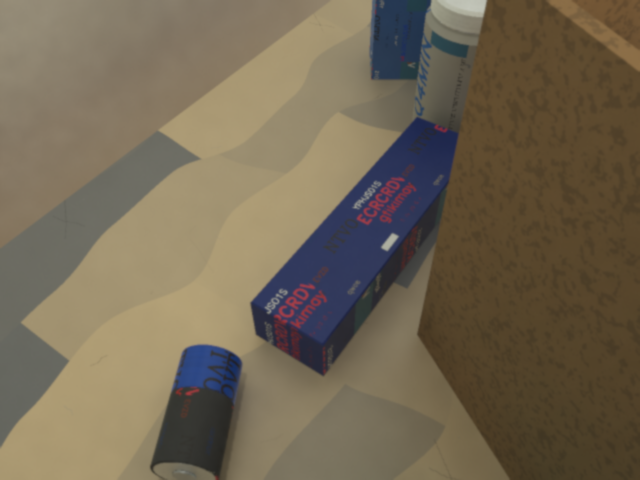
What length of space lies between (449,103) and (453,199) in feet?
0.585

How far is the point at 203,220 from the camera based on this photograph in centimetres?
41.8

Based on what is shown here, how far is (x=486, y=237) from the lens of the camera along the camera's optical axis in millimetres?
250

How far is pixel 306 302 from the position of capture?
1.094ft

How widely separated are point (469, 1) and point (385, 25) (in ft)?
0.341

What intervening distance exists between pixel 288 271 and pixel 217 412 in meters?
0.086

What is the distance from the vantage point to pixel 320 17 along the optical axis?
0.576m

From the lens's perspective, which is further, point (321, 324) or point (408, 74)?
point (408, 74)

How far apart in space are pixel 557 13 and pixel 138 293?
289 mm

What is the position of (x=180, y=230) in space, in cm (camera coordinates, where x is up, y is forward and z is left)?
(0.6, 41.3, 9.3)

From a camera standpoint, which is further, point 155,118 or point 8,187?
point 155,118

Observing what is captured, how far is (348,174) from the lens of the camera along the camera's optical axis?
44.4 centimetres

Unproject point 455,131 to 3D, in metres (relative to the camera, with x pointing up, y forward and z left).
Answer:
(0.077, 0.440, -0.096)

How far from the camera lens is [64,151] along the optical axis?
526mm

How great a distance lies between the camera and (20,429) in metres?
0.327

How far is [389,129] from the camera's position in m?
0.475

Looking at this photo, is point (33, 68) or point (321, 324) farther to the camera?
point (33, 68)
